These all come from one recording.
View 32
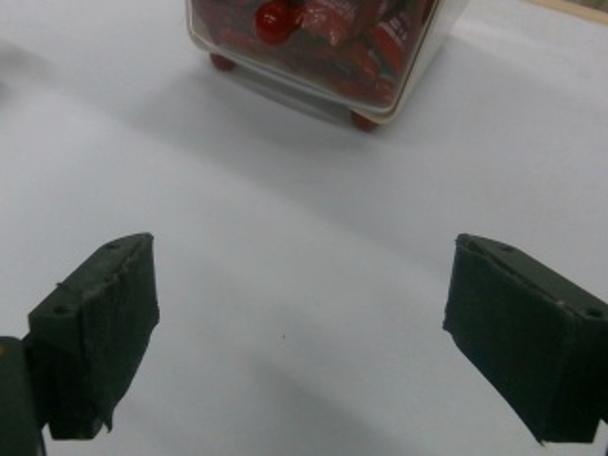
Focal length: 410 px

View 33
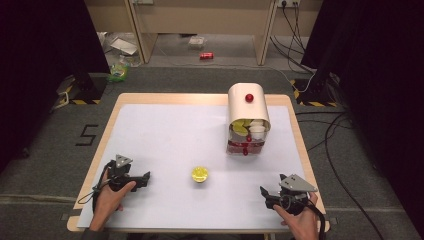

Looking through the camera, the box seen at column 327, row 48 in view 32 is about 191mm away.
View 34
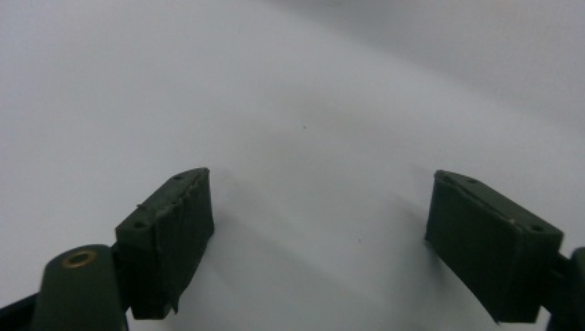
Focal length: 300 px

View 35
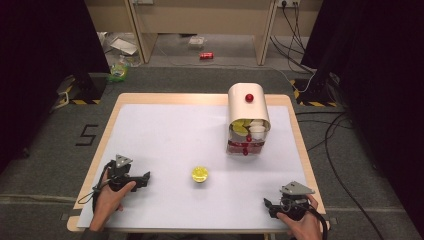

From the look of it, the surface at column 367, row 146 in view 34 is 121mm from the camera.
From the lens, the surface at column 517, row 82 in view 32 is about 289mm away.
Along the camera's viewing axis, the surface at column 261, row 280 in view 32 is 165mm out.
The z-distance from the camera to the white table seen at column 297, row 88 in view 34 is 132mm.
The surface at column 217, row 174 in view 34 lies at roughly 114mm from the camera.
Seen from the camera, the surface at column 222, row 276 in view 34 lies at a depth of 98mm.
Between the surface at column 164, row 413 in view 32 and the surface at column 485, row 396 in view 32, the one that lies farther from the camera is the surface at column 485, row 396 in view 32.
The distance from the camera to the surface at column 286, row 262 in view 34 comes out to 101mm.
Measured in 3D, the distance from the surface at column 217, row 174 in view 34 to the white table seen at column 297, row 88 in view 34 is 52mm.
